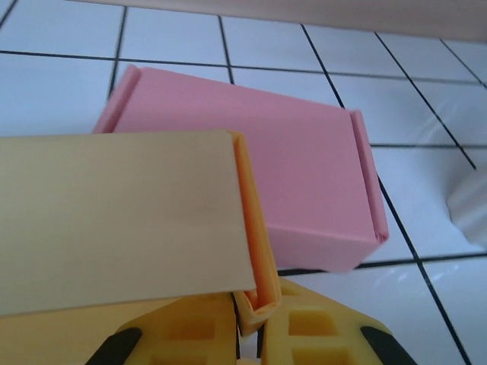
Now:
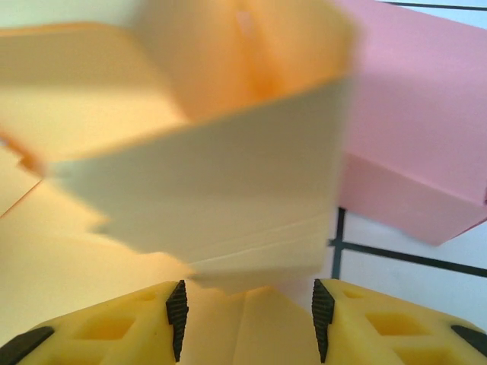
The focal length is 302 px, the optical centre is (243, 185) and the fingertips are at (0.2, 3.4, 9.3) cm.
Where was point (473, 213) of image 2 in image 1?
[371, 247]
